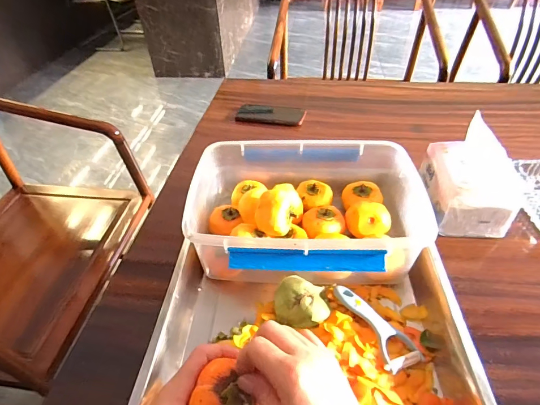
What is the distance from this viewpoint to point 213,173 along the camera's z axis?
21.78 inches

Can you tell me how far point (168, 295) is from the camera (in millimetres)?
412

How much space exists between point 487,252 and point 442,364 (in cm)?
22.5

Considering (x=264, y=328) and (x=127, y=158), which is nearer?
(x=264, y=328)

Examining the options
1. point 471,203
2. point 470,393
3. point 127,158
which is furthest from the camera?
point 127,158

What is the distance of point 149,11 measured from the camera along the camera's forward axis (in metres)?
2.434

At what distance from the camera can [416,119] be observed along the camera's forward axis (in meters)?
0.812

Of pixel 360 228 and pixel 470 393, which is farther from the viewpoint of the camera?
pixel 360 228

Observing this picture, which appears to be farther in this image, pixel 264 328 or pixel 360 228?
pixel 360 228

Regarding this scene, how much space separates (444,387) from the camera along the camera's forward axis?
370 millimetres

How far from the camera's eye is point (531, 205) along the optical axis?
55.4cm

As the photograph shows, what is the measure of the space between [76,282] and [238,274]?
1.880 feet

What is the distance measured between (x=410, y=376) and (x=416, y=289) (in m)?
0.116

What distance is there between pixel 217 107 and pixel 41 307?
0.652 metres

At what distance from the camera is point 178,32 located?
2.556 meters

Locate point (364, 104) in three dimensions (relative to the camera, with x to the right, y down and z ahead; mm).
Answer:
(235, -244, 871)

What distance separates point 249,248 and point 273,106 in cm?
55.9

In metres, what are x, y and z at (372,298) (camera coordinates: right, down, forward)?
(0.132, 0.125, 0.447)

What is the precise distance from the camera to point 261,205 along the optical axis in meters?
0.440

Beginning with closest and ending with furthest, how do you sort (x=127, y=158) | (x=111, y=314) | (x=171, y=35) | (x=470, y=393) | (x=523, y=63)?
(x=470, y=393), (x=111, y=314), (x=127, y=158), (x=523, y=63), (x=171, y=35)

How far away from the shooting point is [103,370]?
40.6cm

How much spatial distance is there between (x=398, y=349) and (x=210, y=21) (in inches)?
102.69

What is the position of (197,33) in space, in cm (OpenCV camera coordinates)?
(-54.3, -125.0, 255.9)
